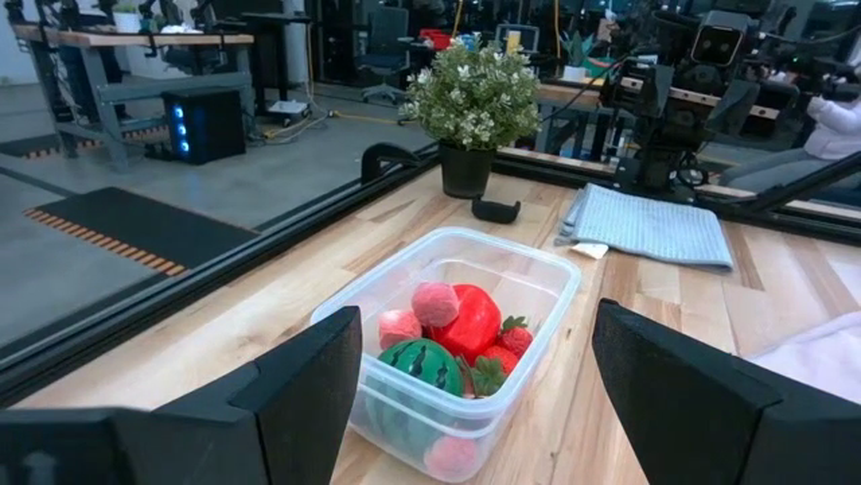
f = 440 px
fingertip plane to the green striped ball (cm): 11.7
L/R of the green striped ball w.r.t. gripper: left
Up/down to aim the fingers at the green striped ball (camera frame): down
